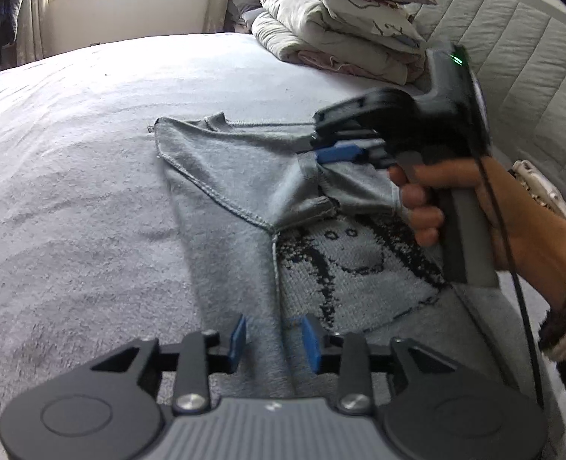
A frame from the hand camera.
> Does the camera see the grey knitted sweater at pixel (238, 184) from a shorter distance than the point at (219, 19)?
yes
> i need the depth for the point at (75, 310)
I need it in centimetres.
14.9 centimetres
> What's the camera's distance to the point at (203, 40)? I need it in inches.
36.0 inches
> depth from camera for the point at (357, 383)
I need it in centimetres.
6.6 centimetres
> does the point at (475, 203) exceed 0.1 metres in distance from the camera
yes
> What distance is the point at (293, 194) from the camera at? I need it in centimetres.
27.1 centimetres
